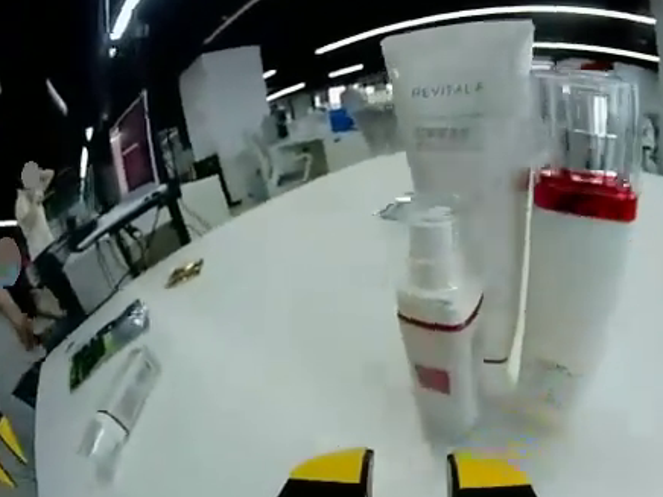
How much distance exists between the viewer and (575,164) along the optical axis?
0.258 feet

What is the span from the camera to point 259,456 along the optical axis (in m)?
0.159

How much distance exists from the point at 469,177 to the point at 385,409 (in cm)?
13.7

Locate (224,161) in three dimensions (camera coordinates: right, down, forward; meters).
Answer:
(-1.507, -1.215, 4.178)

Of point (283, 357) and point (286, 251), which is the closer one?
point (283, 357)

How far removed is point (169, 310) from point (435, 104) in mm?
390

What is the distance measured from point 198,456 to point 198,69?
4.933 meters

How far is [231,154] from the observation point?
419.6 centimetres

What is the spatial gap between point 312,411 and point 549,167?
0.182 metres

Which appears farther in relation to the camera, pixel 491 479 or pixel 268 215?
pixel 268 215

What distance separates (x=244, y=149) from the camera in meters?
4.212

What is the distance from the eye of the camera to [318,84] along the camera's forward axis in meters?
4.893

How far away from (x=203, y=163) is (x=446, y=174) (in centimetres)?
471.7

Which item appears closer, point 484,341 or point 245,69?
point 484,341

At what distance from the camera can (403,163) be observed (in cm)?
85.5

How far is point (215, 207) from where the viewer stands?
2.093 m

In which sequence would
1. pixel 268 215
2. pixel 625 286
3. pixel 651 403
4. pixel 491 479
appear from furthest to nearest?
pixel 268 215 > pixel 625 286 > pixel 651 403 > pixel 491 479

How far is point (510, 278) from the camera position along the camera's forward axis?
0.115 m

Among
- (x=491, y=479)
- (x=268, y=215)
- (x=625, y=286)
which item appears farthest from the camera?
(x=268, y=215)

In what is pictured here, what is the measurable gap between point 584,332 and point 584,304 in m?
0.013

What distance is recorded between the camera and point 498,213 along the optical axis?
10.7cm

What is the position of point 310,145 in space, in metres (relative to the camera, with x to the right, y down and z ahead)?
(-0.238, -1.031, 3.110)

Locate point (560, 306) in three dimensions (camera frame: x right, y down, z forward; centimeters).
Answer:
(8.1, 1.8, 9.3)
